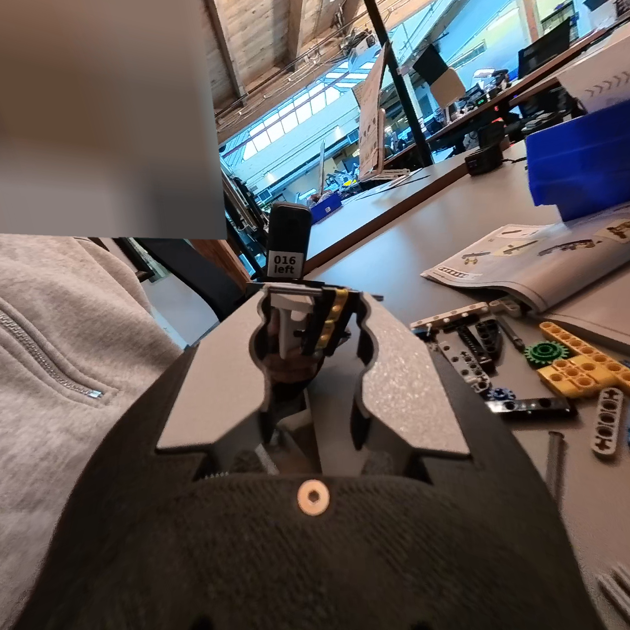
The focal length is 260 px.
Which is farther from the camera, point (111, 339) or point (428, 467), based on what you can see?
point (111, 339)

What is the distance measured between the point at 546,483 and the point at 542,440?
0.023m

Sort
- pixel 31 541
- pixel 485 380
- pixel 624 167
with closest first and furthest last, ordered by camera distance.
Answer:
pixel 31 541 < pixel 485 380 < pixel 624 167

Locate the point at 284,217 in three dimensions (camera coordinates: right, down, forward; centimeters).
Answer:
(-3.2, -10.2, 27.6)

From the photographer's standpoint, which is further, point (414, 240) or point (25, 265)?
point (414, 240)

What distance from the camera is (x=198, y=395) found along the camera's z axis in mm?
74

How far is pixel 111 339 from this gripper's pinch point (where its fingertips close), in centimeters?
17.9

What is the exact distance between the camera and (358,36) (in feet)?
16.253

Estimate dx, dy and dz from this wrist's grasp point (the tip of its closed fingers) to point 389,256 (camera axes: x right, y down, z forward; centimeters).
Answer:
(14.3, -9.7, 35.5)

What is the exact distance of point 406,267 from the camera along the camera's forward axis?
423 mm

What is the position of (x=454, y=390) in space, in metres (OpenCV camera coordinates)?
(0.041, 0.022, 0.077)

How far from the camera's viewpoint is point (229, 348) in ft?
0.299

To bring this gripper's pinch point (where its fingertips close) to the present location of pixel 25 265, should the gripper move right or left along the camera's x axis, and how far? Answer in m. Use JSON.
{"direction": "left", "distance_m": 0.207}

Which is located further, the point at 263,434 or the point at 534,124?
the point at 534,124

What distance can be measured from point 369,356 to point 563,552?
6.5 centimetres

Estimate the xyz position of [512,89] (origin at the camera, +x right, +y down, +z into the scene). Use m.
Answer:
(1.310, -1.495, 1.754)

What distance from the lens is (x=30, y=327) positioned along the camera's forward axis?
16.0 centimetres

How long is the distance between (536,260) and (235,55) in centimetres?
582.5

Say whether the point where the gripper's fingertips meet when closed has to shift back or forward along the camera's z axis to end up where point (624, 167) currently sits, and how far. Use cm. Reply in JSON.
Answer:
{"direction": "forward", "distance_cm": 5.5}

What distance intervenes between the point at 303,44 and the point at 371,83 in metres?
5.293

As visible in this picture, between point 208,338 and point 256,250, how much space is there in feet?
5.448

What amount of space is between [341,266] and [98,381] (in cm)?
53.8

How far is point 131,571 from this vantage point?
4.1cm

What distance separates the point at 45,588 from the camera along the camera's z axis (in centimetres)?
4.3

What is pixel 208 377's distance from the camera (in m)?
0.080

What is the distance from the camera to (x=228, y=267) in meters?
1.862

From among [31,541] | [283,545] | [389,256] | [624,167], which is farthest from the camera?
[389,256]
